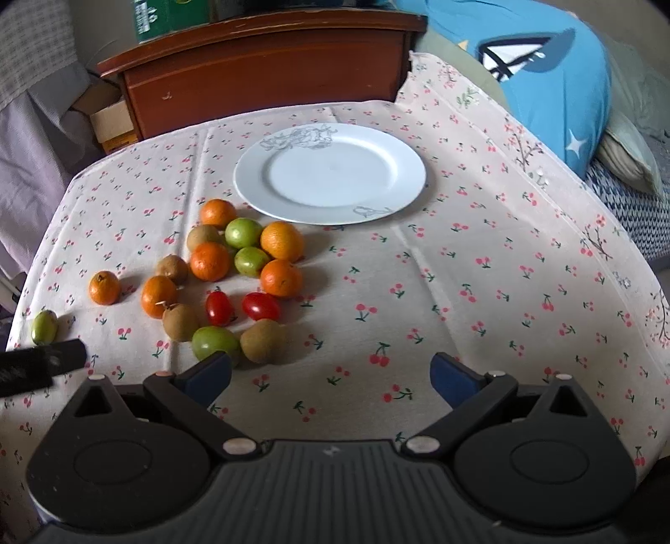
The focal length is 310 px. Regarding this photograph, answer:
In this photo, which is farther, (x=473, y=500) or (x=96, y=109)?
(x=96, y=109)

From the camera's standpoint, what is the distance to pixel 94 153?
1.572ft

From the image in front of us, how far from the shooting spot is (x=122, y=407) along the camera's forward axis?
0.199 feet

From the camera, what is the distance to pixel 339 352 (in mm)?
200

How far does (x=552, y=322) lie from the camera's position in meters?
0.203

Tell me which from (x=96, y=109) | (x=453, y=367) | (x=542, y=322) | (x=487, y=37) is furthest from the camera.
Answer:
(x=96, y=109)

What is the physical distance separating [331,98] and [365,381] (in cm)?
43.3

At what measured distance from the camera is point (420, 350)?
199mm

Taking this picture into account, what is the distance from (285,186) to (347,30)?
0.278m

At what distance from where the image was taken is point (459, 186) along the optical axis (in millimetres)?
316

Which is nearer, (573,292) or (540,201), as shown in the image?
(573,292)

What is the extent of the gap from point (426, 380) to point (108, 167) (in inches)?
20.18

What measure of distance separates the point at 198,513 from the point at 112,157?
54.0 cm

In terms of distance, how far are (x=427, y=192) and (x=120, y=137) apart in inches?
23.79

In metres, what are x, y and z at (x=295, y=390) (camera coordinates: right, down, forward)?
(-0.022, 0.067, 0.184)

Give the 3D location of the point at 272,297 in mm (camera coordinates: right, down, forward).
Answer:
(-41, 11, 213)

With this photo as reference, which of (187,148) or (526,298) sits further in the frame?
(187,148)

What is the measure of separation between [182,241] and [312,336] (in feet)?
0.528

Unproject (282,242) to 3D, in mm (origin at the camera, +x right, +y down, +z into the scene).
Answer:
(-36, -30, 230)

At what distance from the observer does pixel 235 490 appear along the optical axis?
4.3 cm

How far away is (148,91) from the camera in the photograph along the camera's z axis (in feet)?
1.122

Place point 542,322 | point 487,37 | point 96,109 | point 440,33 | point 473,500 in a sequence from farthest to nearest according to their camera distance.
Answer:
point 96,109 → point 440,33 → point 487,37 → point 542,322 → point 473,500

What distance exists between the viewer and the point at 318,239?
0.865 ft
